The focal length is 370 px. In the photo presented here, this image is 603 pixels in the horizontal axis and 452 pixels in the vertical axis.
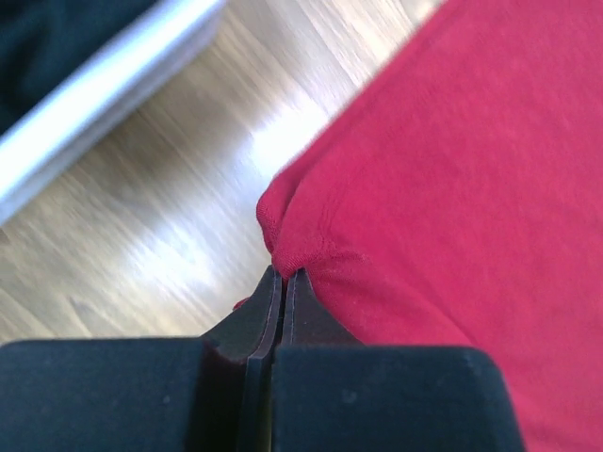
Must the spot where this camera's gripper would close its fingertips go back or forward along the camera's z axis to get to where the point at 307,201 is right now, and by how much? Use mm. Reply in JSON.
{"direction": "forward", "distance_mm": 62}

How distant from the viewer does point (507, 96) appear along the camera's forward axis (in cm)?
21.2

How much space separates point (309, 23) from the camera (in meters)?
0.23

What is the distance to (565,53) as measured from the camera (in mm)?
217

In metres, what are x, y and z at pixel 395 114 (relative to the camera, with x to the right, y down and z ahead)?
(0.056, -0.072, 0.227)

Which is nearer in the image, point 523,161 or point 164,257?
point 523,161

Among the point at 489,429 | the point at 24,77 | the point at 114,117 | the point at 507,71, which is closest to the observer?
the point at 489,429

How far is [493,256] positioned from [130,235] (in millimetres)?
216

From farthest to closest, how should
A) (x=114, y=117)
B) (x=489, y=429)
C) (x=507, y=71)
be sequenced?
(x=507, y=71)
(x=114, y=117)
(x=489, y=429)

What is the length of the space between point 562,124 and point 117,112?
24.7 centimetres

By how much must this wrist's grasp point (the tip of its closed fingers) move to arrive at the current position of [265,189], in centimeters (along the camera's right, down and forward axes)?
(-1.8, -4.4, 8.0)

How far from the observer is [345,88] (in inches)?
9.01

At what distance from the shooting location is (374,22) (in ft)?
0.75

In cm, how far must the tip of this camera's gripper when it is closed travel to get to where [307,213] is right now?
6.6

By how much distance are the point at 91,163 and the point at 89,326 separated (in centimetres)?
10.2

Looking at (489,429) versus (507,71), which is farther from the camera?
(507,71)

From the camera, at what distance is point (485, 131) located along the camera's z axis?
209mm

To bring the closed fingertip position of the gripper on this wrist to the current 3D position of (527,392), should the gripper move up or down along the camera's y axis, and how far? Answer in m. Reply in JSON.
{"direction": "down", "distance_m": 0.075}

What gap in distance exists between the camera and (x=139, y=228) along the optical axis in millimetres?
228

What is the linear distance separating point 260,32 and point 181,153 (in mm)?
89

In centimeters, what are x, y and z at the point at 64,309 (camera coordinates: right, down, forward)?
(-15.0, 4.9, 22.8)

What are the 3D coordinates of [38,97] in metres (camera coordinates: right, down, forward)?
(-0.088, -0.044, 0.121)

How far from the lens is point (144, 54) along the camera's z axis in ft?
0.40

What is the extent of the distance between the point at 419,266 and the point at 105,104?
0.17 metres

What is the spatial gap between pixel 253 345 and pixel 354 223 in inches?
5.61

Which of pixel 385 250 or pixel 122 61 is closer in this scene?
pixel 122 61

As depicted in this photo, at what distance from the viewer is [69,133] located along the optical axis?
12.4 centimetres
